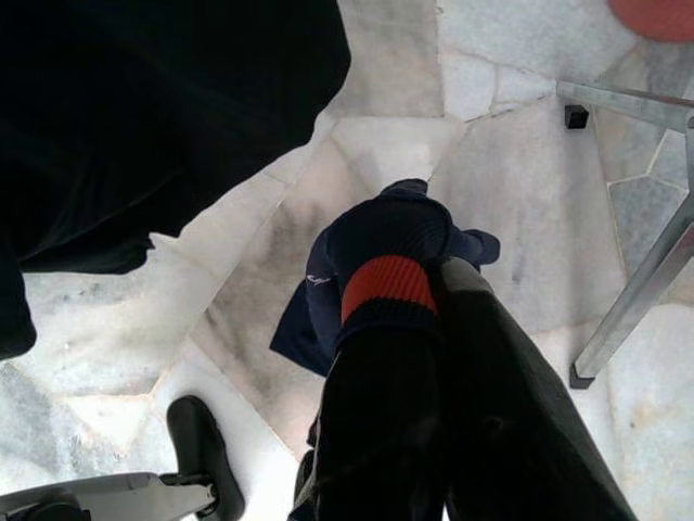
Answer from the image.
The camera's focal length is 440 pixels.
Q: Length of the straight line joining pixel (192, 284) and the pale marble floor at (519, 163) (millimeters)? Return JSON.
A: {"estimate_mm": 511}
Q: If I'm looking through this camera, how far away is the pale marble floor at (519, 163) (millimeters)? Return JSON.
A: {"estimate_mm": 611}
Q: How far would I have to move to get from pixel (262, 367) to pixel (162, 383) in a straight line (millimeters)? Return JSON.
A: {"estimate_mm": 164}
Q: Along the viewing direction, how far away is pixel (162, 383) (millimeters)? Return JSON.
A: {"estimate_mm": 670}
